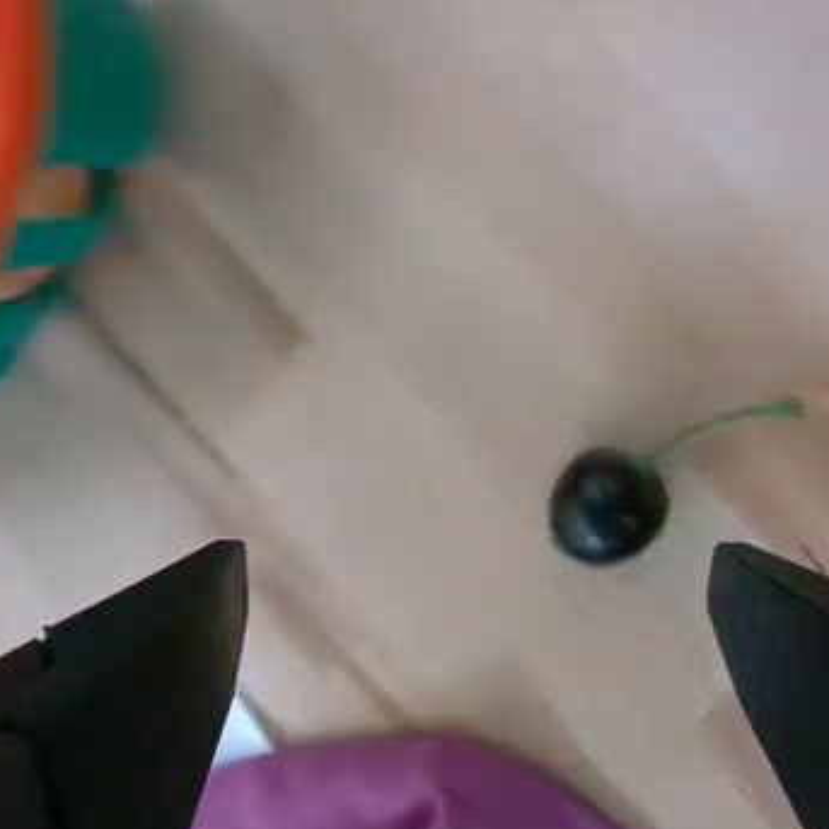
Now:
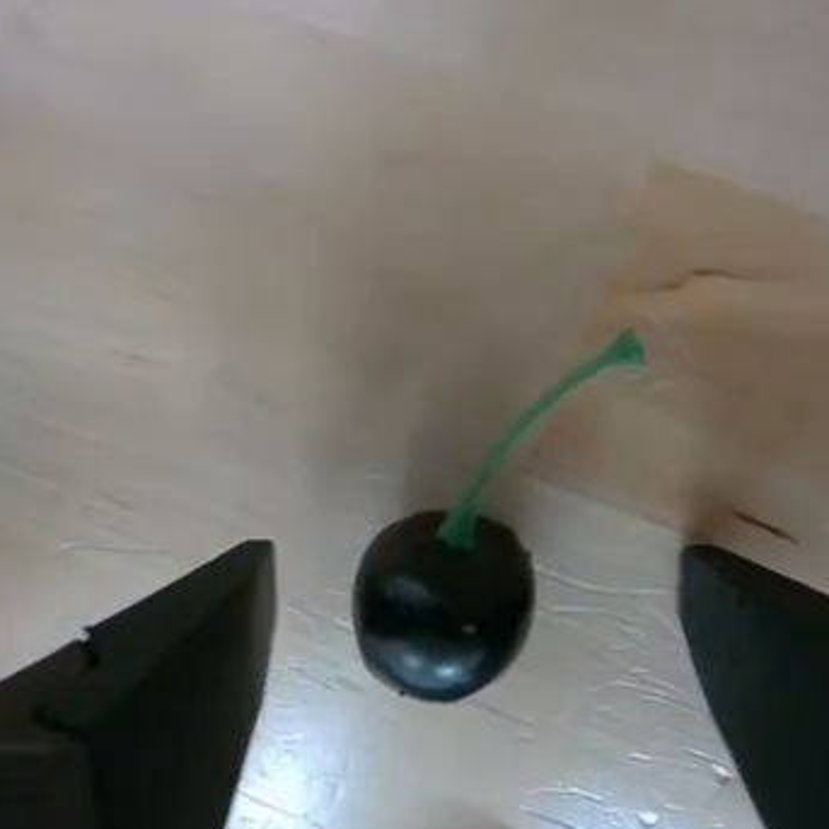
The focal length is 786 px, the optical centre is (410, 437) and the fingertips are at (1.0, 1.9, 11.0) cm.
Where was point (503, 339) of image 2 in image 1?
[724, 373]
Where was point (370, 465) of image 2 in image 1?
[606, 412]
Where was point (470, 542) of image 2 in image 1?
[645, 475]
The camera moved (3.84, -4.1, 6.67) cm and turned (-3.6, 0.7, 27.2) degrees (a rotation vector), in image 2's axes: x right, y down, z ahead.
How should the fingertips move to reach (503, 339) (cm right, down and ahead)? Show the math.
Match in image 1: (724, 373)
Lens distortion: small
Corrected for the turn = (724, 373) rotated by (3.6, -0.7, -27.2) degrees = (641, 189)
Shift in y = 189 - 339 = -150 px
Pixels from centre = 189 - 437 = -248 px
Depth = (focal length * move down - pixels from centre * move ahead) / shift = (786 * (-4.1) - (-248) * 6.67) / (-150) = (-3222.6 - (-1654.16)) / (-150) = -1568.44 / (-150) = 10.5 cm
Right of the camera = (x - centre x) * depth / focal length = (503 - 410) * 10.5 / 786 = 1.2 cm
Down from the camera = (y - centre y) * depth / focal length = (339 - 437) * 10.5 / 786 = -1.3 cm
Offset = (right, down, depth) - fingertips = (1.2, -1.3, 10.5) - (1.0, 1.9, 11.0) = (0.2, -3.2, -0.5) cm
Between the fingers? no
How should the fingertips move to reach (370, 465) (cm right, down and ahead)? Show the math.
Match in image 1: (606, 412)
Lens distortion: small
Corrected for the turn = (606, 412) rotated by (3.6, -0.7, -27.2) degrees = (553, 279)
Shift in y = 279 - 465 = -186 px
Pixels from centre = 279 - 437 = -158 px
Depth = (focal length * move down - pixels from centre * move ahead) / shift = (786 * (-4.1) - (-158) * 6.67) / (-186) = (-3222.6 - (-1053.86)) / (-186) = -2168.74 / (-186) = 11.7 cm
Right of the camera = (x - centre x) * depth / focal length = (370 - 410) * 11.7 / 786 = -0.6 cm
Down from the camera = (y - centre y) * depth / focal length = (465 - 437) * 11.7 / 786 = 0.4 cm
Offset = (right, down, depth) - fingertips = (-0.6, 0.4, 11.7) - (1.0, 1.9, 11.0) = (-1.6, -1.5, 0.7) cm
Between the fingers? maybe
